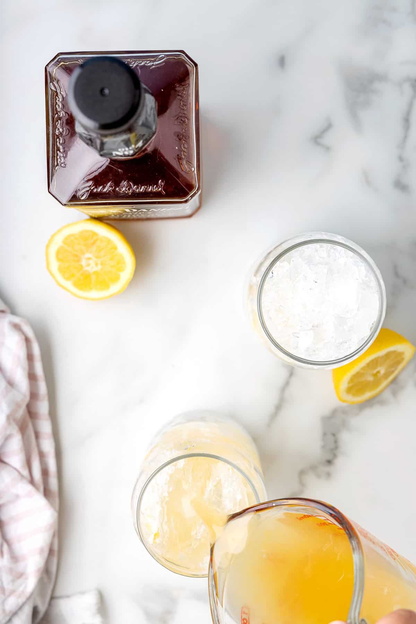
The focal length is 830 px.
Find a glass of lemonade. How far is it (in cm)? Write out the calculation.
Position in the image: (194, 488)
Edges: (161, 563), (225, 417)
Size in pixels = sqrt((225 - 161)**2 + (563 - 417)**2) = 159 px
Real size ~ 9.7 cm
Distance = focal length * real size / size in pixels = 830 * 9.7 / 159 = 50.6 cm
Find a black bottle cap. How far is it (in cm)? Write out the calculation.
Position in the image: (104, 93)
Edges: (102, 130), (106, 56)
Size in pixels = sqrt((106 - 102)**2 + (130 - 56)**2) = 74 px
Real size ~ 3.4 cm
Distance = focal length * real size / size in pixels = 830 * 3.4 / 74 = 38.1 cm
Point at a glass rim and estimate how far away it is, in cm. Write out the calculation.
Position in the image: (159, 470)
Edges: (143, 544), (229, 460)
Size in pixels = sqrt((229 - 143)**2 + (544 - 460)**2) = 120 px
Real size ~ 7.2 cm
Distance = focal length * real size / size in pixels = 830 * 7.2 / 120 = 49.8 cm
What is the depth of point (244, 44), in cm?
55.5
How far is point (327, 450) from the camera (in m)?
0.570
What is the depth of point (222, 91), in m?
0.557
